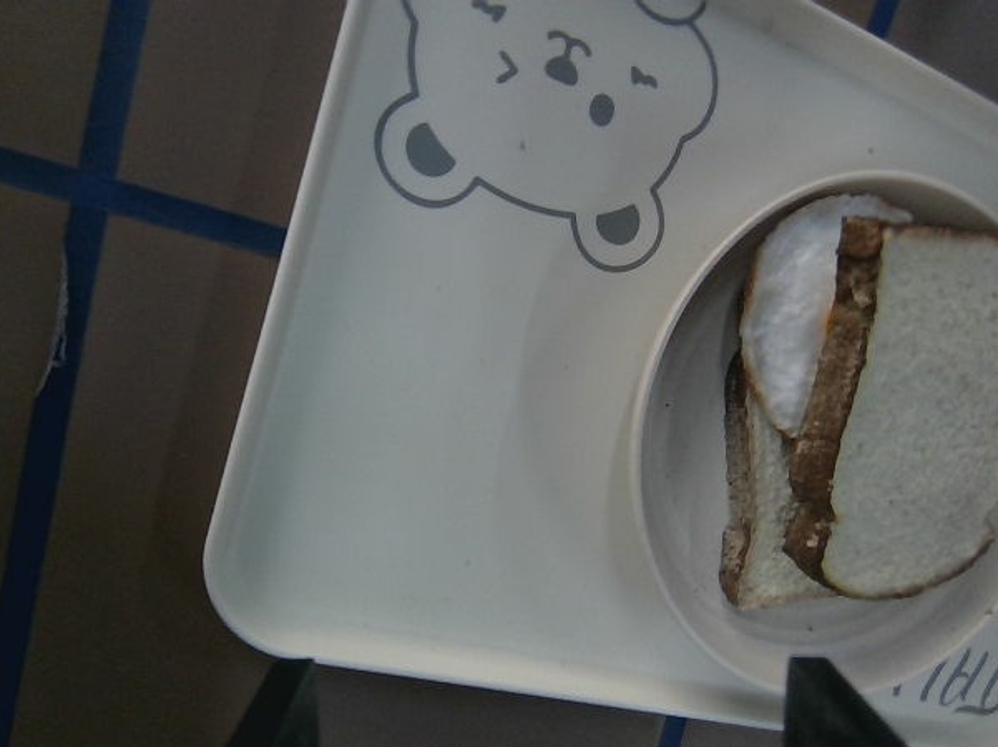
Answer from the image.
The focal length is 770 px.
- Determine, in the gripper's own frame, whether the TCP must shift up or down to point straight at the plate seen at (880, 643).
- down
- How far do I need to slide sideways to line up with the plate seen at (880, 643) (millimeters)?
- right by 157mm
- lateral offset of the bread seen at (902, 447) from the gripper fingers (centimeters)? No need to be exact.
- right by 13cm
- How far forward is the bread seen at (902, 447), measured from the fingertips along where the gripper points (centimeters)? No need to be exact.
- 11cm
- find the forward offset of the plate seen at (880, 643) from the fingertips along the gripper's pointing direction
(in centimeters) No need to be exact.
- 17cm
